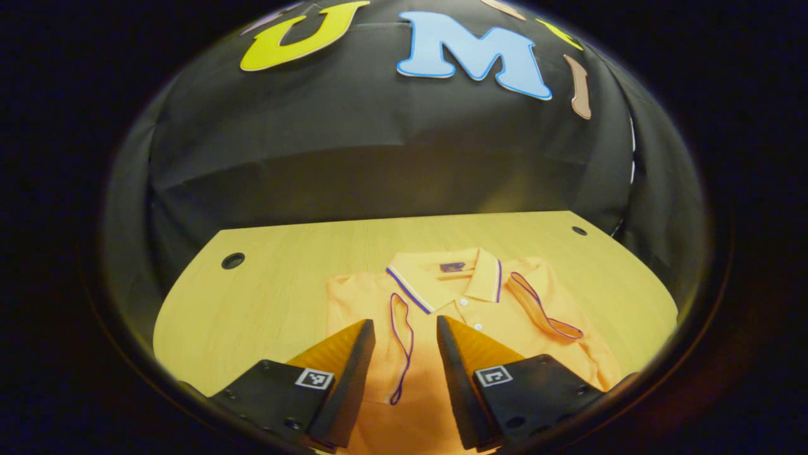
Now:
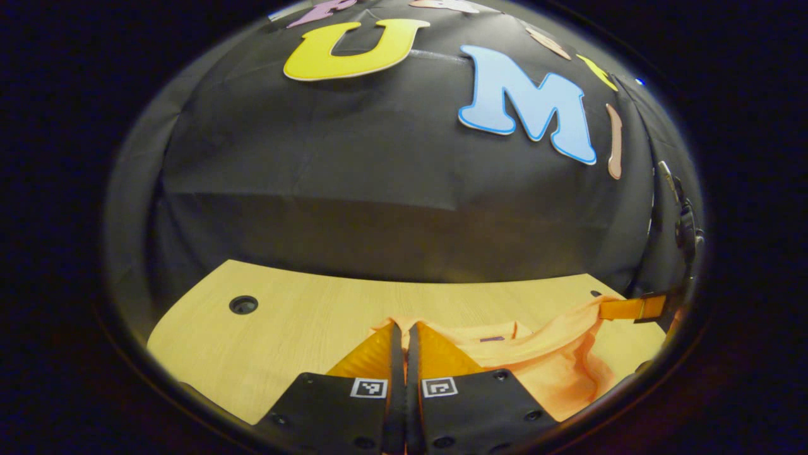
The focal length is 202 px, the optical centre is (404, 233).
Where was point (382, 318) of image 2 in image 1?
[349, 254]
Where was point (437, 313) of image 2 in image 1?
[401, 244]
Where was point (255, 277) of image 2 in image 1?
[243, 238]
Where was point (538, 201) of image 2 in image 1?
[492, 133]
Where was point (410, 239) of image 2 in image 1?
[369, 179]
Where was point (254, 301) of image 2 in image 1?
[241, 256]
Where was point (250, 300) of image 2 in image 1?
[239, 256]
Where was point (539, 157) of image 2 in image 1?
[484, 94]
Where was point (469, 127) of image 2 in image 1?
[408, 76]
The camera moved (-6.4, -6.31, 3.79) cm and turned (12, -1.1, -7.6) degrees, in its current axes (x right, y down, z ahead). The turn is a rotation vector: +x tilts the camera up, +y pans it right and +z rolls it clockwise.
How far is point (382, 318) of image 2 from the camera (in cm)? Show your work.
Match in image 1: (349, 254)
Lens distortion: too large to triangulate
Estimated depth ~ 30.2 cm
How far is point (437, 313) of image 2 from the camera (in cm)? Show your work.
Match in image 1: (401, 244)
Lens distortion: too large to triangulate
Estimated depth ~ 32.9 cm
